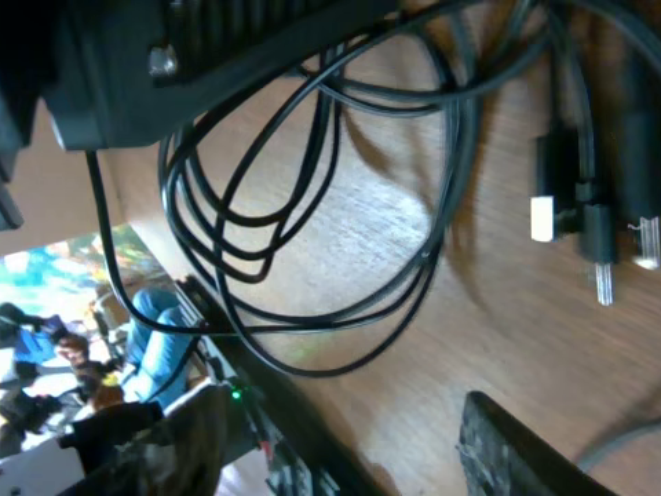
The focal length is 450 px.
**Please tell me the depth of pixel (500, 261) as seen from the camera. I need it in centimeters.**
15.6 cm from the camera.

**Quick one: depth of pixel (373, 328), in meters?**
Roughly 0.241 m.

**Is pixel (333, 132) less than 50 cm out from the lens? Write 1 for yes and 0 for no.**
1

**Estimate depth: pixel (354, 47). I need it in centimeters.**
15.1 cm.

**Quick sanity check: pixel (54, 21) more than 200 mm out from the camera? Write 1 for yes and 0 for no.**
0

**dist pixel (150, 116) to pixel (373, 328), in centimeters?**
About 17.3 cm apart.

